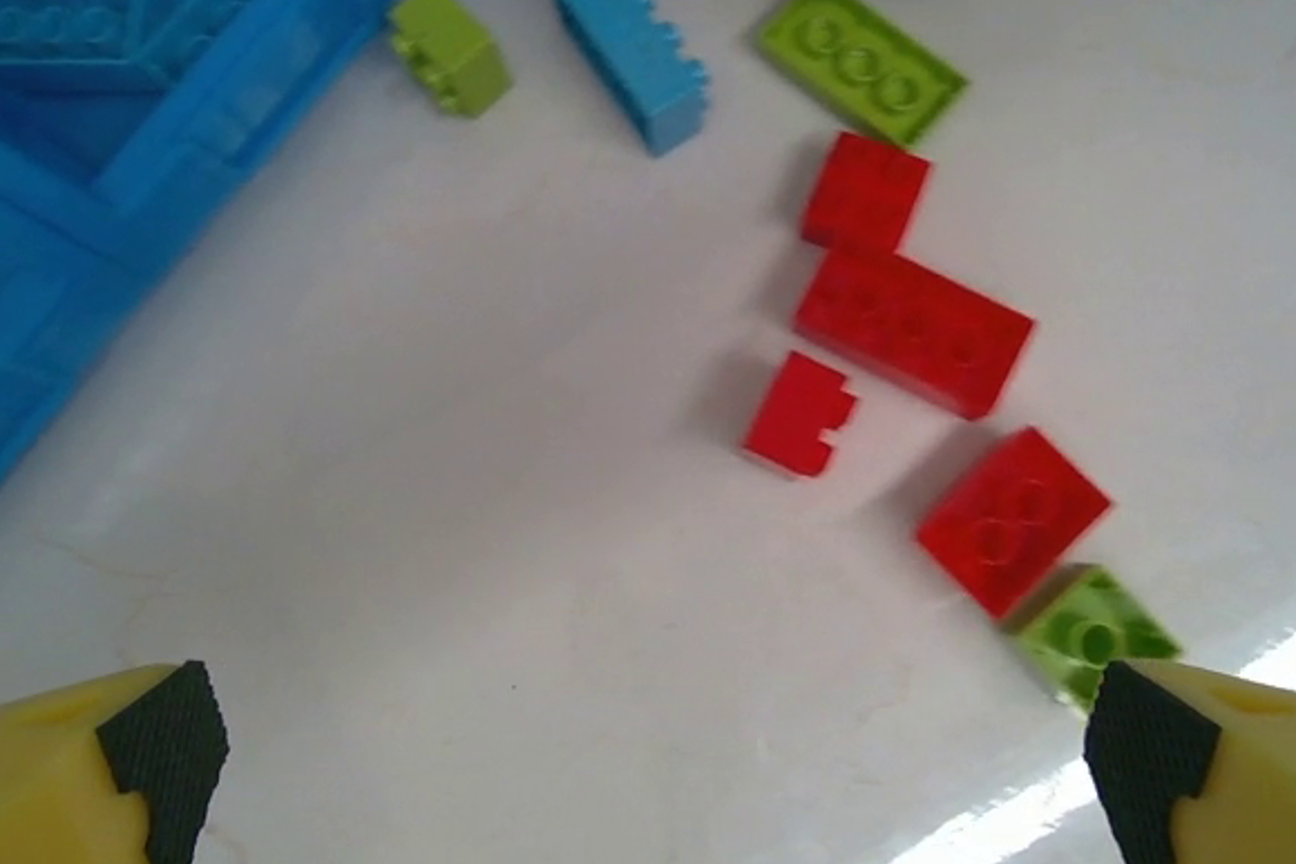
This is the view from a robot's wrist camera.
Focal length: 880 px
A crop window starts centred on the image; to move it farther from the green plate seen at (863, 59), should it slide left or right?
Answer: left
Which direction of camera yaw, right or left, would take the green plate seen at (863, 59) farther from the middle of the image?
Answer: left
